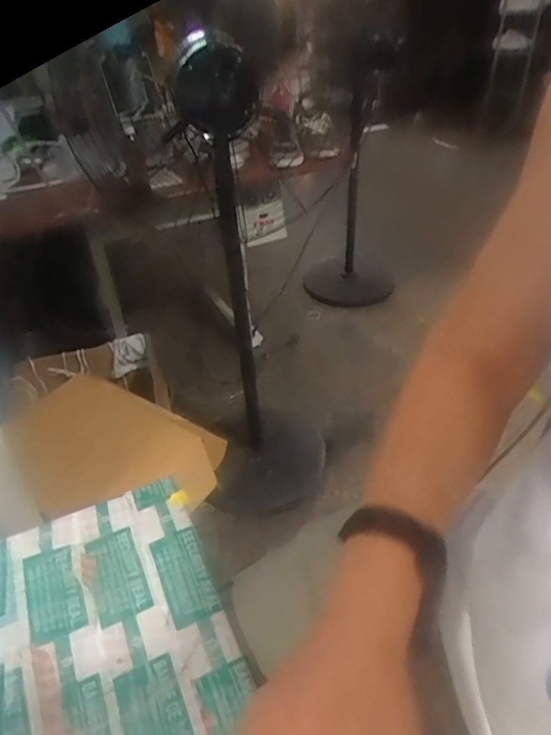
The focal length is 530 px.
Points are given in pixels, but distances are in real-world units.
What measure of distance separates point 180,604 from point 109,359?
93.1 cm

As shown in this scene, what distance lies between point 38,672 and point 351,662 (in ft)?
1.119

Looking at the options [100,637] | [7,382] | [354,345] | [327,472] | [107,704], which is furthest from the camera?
[354,345]

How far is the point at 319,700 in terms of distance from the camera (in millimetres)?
294

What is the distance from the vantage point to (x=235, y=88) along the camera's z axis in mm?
862

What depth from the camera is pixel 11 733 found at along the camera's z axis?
0.454 m

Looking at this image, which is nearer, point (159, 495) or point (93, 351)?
point (159, 495)

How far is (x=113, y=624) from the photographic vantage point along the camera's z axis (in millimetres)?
526

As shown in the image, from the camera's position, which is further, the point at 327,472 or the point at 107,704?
the point at 327,472

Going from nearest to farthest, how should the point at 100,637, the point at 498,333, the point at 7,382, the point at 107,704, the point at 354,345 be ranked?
the point at 498,333
the point at 107,704
the point at 100,637
the point at 7,382
the point at 354,345

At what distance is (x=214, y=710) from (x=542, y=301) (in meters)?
0.437

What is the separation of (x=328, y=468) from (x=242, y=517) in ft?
1.051

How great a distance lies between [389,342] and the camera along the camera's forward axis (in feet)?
6.787

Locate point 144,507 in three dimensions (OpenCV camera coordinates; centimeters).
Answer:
(-15.9, 16.9, 63.4)

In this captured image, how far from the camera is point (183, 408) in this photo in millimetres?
1793

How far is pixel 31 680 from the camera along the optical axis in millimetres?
484

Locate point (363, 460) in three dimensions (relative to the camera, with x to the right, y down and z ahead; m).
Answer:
(0.257, 0.273, 1.542)

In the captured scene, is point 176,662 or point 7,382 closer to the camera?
point 176,662

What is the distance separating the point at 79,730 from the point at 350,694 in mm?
296

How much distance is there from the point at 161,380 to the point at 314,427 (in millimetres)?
527

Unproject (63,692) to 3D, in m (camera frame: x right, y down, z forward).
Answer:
(-0.193, 0.296, 0.479)

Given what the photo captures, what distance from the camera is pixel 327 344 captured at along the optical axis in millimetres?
2014

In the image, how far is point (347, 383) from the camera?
1851 millimetres
